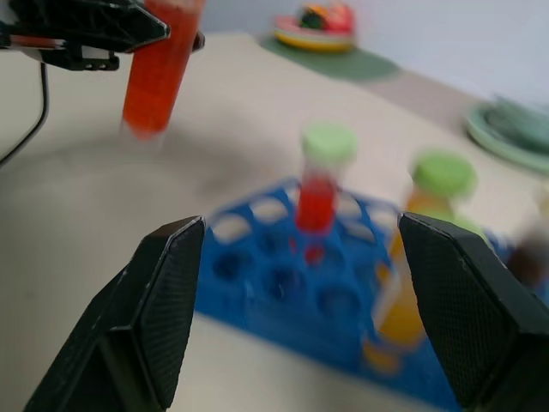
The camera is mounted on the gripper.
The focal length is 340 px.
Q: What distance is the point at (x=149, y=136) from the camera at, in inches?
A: about 8.6 inches
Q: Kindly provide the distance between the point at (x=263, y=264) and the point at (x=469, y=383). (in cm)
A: about 16.2 centimeters
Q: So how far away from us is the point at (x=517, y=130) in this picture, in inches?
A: about 18.2 inches
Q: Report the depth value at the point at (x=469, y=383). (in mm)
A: about 66 millimeters
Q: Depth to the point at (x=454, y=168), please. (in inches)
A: about 7.5 inches
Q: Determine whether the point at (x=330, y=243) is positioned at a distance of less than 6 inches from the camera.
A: no
